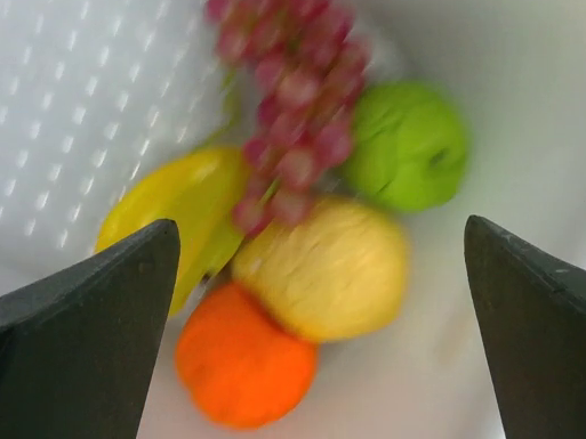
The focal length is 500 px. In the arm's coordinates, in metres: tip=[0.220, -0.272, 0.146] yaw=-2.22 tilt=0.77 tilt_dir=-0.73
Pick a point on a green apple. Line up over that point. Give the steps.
Green apple: at (406, 145)
Spot straight below the gripper: (307, 189)
Error right in the picture ~ 0.045 m
Error up in the picture ~ 0.020 m
Picture right, in the arm's axes = (cos(yaw), sin(yaw)) = (cos(-2.22), sin(-2.22)) = (-0.605, -0.797)
Picture up, in the arm's axes = (-sin(yaw), cos(yaw)) = (0.797, -0.605)
Move = error right * picture right + error up * picture up = 0.045 * (-0.605, -0.797) + 0.020 * (0.797, -0.605) = (-0.011, -0.048) m
New position = tip + move = (0.220, -0.272) + (-0.011, -0.048) = (0.209, -0.320) m
Length of the move = sqrt((-0.011)**2 + (-0.048)**2) = 0.049 m
Already lined up (within 0.02 m)? 0.049 >= 0.02, so no
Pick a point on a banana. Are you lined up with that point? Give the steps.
Banana: at (171, 200)
Spot straight below the gripper: (307, 189)
Error right in the picture ~ -0.063 m
Error up in the picture ~ -0.006 m
Picture right, in the arm's axes = (cos(yaw), sin(yaw)) = (cos(-2.22), sin(-2.22)) = (-0.605, -0.797)
Picture up, in the arm's axes = (-sin(yaw), cos(yaw)) = (0.797, -0.605)
Move = error right * picture right + error up * picture up = -0.063 * (-0.605, -0.797) + (-0.006) * (0.797, -0.605) = (0.033, 0.054) m
New position = tip + move = (0.220, -0.272) + (0.033, 0.054) = (0.253, -0.218) m
Length of the move = sqrt(0.033**2 + 0.054**2) = 0.063 m
Lined up (within 0.02 m)? 0.063 >= 0.02, so no
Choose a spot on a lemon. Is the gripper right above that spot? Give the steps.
Lemon: at (326, 268)
Spot straight below the gripper: (307, 189)
Error right in the picture ~ 0.009 m
Error up in the picture ~ -0.036 m
Picture right, in the arm's axes = (cos(yaw), sin(yaw)) = (cos(-2.22), sin(-2.22)) = (-0.605, -0.797)
Picture up, in the arm's axes = (-sin(yaw), cos(yaw)) = (0.797, -0.605)
Move = error right * picture right + error up * picture up = 0.009 * (-0.605, -0.797) + (-0.036) * (0.797, -0.605) = (-0.034, 0.015) m
New position = tip + move = (0.220, -0.272) + (-0.034, 0.015) = (0.186, -0.257) m
Length of the move = sqrt((-0.034)**2 + 0.015**2) = 0.037 m
Lined up (within 0.02 m)? 0.037 >= 0.02, so no
